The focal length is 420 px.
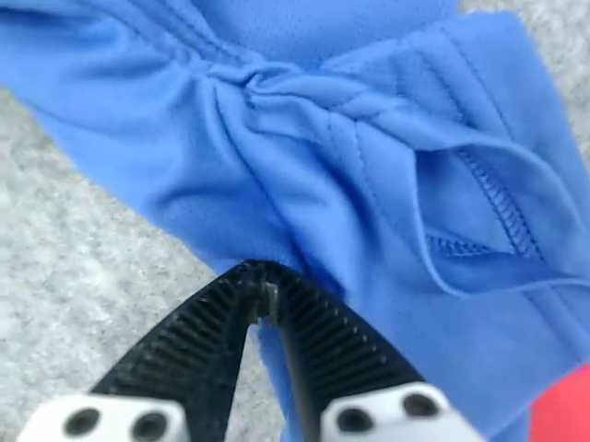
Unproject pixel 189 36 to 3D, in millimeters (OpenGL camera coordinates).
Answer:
(-25, 45, -106)

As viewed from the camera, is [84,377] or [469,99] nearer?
[469,99]

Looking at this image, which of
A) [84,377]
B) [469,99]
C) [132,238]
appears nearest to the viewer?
[469,99]

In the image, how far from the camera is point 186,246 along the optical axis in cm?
13.1

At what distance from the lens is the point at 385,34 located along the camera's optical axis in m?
0.106

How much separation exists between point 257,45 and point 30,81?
0.058 meters

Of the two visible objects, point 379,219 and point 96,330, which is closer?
point 379,219

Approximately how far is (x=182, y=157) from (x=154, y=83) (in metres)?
0.020

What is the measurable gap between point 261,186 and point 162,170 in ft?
0.090

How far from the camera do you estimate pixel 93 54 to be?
10.5 centimetres

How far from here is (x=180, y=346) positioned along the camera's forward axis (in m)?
0.094

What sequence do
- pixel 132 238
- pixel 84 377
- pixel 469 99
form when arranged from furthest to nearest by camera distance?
1. pixel 84 377
2. pixel 132 238
3. pixel 469 99

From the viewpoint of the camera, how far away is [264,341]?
147 mm

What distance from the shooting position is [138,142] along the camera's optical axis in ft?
0.373

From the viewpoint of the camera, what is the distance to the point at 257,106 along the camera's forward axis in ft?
0.364

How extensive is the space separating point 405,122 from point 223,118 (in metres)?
0.048

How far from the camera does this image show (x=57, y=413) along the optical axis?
0.241 feet

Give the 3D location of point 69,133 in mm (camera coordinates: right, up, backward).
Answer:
(-60, 22, -114)

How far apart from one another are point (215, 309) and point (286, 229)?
0.107 ft

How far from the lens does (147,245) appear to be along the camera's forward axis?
5.34 inches

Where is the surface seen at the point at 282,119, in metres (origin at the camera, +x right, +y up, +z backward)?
(-0.002, 0.026, -0.112)

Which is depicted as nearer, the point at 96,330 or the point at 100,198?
the point at 100,198

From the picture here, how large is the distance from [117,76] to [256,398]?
0.127 metres
